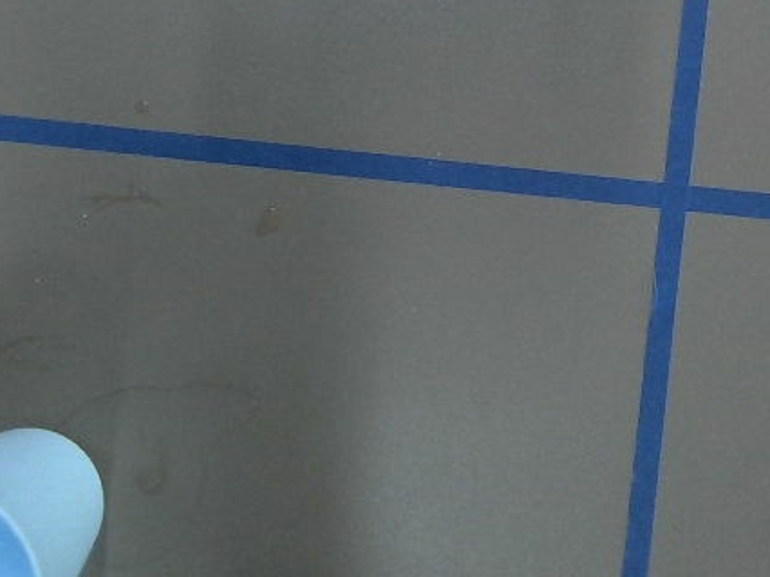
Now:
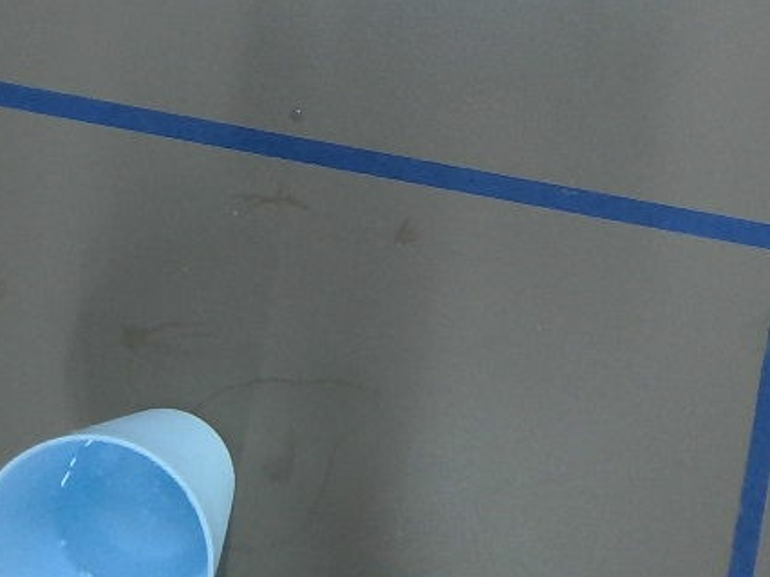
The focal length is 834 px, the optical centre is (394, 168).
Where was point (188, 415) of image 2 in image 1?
[49, 433]
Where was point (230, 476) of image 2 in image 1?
[95, 493]
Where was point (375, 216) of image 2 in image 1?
[233, 206]
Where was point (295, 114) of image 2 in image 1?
[140, 105]
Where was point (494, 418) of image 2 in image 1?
[374, 407]
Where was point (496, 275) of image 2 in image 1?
[365, 258]
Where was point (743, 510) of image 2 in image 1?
[639, 479]
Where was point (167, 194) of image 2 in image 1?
[9, 201]
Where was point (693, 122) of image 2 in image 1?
[559, 81]
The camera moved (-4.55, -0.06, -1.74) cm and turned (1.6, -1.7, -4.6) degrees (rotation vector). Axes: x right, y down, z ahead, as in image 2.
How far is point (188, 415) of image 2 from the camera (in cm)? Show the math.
Same point in image 1: (49, 433)
Lens distortion: small
With the camera's turn undone = (49, 433) rotated by (-1.6, 1.7, 4.6) degrees = (54, 428)
Shift in x = 54 − 188 = -134 px
Pixels from centre = 54 − 394 = -340 px
Depth = (focal length × move right − pixels from centre × move ahead) ÷ shift = (834 × (-4.55) − (-340) × (-1.74)) ÷ (-134) = (-3794.7 − 591.6) ÷ (-134) = -4386.3 ÷ (-134) = 32.7 cm
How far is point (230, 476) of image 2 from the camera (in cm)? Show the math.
Same point in image 1: (95, 493)
Lens distortion: small
With the camera's turn undone = (95, 493) rotated by (-1.6, 1.7, 4.6) degrees = (94, 492)
Shift in x = 94 − 230 = -136 px
Pixels from centre = 94 − 394 = -300 px
Depth = (focal length × move right − pixels from centre × move ahead) ÷ shift = (834 × (-4.55) − (-300) × (-1.74)) ÷ (-136) = (-3794.7 − 522) ÷ (-136) = -4316.7 ÷ (-136) = 31.7 cm
